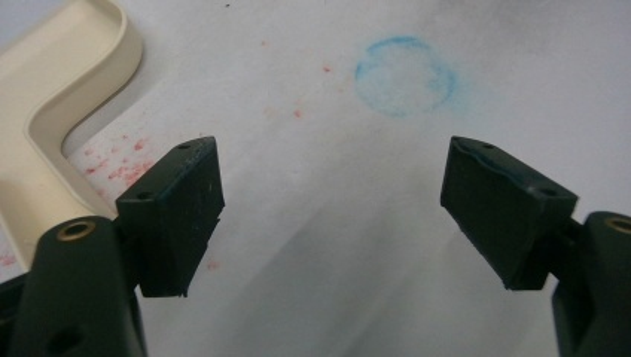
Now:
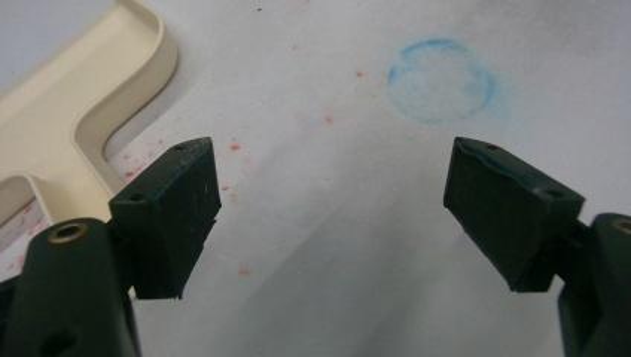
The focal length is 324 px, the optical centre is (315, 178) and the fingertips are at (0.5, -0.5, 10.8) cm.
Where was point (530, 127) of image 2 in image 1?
[488, 120]
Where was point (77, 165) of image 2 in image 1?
[33, 162]
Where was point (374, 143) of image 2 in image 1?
[341, 136]
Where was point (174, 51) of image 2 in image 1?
[139, 45]
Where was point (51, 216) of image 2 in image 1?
[3, 215]
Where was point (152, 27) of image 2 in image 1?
[115, 20]
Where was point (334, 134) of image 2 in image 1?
[302, 128]
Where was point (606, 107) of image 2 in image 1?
[554, 102]
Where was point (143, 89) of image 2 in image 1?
[106, 83]
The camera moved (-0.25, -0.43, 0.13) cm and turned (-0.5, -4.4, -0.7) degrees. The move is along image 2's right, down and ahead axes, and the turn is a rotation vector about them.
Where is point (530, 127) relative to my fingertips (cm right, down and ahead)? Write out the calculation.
Match in image 1: (488, 120)
Lens distortion: small
Without the rotation = (488, 120) rotated by (0.5, 4.4, 0.7) degrees = (522, 117)
Disparity in y = 117 - 127 = -10 px
Pixels from centre = 117 - 178 = -61 px
Depth = (focal length * move down - pixels from centre * move ahead) / disparity = (324 * (-0.43) - (-61) * 0.13) / (-10) = (-139.32 - (-7.93)) / (-10) = -131.39 / (-10) = 13.1 cm
Right of the camera = (x - centre x) * depth / focal length = (530 - 315) * 13.1 / 324 = 8.7 cm
Down from the camera = (y - centre y) * depth / focal length = (127 - 178) * 13.1 / 324 = -2.1 cm
Offset = (right, down, depth) - fingertips = (8.7, -2.1, 13.1) - (0.5, -0.5, 10.8) = (8.2, -1.6, 2.3) cm
Between the fingers? no
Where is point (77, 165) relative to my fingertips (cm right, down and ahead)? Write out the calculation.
Match in image 1: (33, 162)
Lens distortion: small
Without the rotation = (33, 162) rotated by (0.5, 4.4, 0.7) degrees = (74, 157)
Disparity in y = 157 - 165 = -8 px, too small to triangulate
Depth by eye: about 16.8 cm
Right of the camera: about -12.5 cm
Down from the camera: about -0.7 cm
Offset = (right, down, depth) - fingertips = (-12.5, -0.7, 16.8) - (0.5, -0.5, 10.8) = (-13.0, -0.2, 6.0) cm
Between the fingers? no
